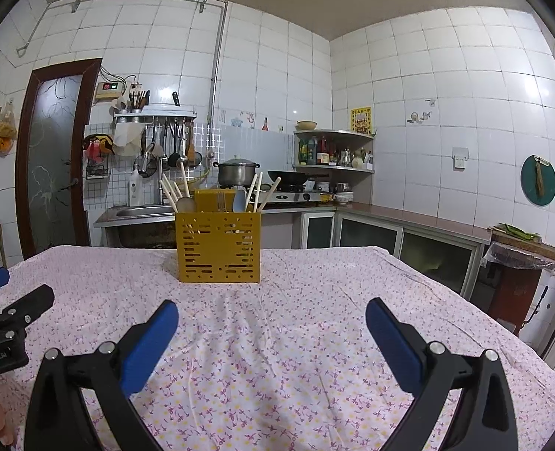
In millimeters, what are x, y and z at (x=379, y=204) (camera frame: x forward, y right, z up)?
(1930, 923, 195)

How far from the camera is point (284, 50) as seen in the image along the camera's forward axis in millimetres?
1768

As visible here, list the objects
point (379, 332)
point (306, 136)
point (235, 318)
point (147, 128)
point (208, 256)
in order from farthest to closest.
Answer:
point (306, 136)
point (147, 128)
point (208, 256)
point (235, 318)
point (379, 332)

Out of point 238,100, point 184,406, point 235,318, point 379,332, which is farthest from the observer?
point 238,100

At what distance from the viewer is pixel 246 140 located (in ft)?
5.778

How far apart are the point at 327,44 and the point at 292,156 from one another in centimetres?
160.4

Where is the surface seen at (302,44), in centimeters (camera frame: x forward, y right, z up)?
(187.2, 28.7, 193.7)

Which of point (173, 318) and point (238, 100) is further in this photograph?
point (238, 100)

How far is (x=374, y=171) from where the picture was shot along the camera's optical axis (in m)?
1.937

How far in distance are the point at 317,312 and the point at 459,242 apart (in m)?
1.076

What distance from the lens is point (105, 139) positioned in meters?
1.024

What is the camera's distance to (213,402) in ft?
0.493

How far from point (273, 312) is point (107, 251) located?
0.498 metres

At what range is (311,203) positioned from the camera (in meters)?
1.585

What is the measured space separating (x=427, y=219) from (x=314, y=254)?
1.193m

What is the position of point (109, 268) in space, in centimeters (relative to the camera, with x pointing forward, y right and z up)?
(39.1, -36.4, -8.9)

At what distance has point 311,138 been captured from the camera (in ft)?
6.516

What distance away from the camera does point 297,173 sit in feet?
5.204

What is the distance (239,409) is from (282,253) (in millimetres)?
422

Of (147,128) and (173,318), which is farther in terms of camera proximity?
(147,128)

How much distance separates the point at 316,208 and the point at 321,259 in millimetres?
1020

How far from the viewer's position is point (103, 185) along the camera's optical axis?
3.935 feet

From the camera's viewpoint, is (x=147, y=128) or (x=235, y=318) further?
(x=147, y=128)
